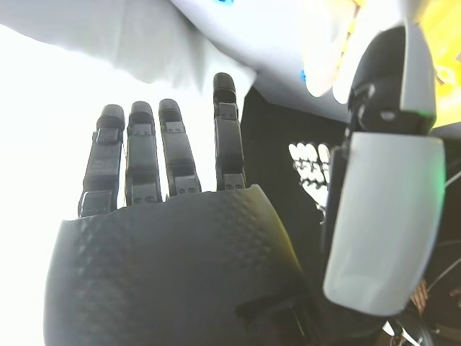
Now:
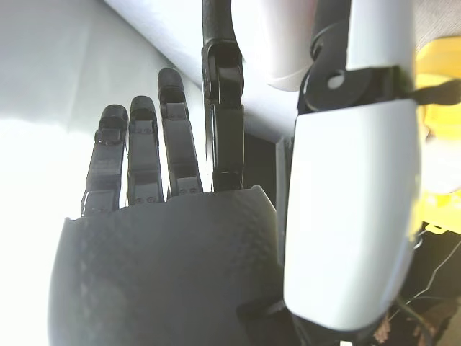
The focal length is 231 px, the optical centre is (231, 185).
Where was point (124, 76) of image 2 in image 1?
[158, 38]
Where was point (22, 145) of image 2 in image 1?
[91, 85]
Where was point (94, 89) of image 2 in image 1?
[138, 46]
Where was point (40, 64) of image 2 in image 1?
[103, 25]
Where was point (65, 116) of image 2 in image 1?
[119, 65]
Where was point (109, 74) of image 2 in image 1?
[148, 36]
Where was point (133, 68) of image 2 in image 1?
[165, 32]
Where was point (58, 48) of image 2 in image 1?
[114, 15]
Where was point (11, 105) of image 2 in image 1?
[85, 53]
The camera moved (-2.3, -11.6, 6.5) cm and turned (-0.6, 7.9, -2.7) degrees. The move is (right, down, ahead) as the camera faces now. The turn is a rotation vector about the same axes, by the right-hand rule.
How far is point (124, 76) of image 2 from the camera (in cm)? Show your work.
Same point in image 1: (158, 38)
Lens distortion: too large to triangulate
Depth ~ 27.9 cm
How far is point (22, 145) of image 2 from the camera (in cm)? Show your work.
Same point in image 1: (91, 85)
Lens distortion: too large to triangulate
Depth ~ 21.8 cm
